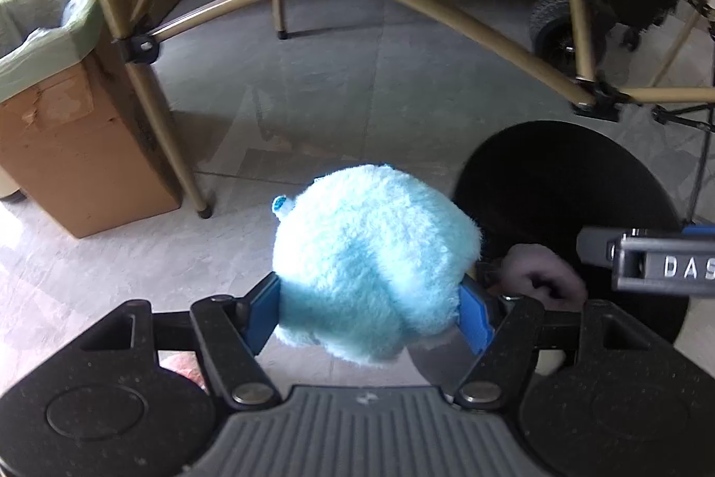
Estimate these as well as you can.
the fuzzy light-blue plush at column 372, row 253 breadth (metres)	0.071
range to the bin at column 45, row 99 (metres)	0.281
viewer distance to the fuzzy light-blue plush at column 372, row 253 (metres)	0.131
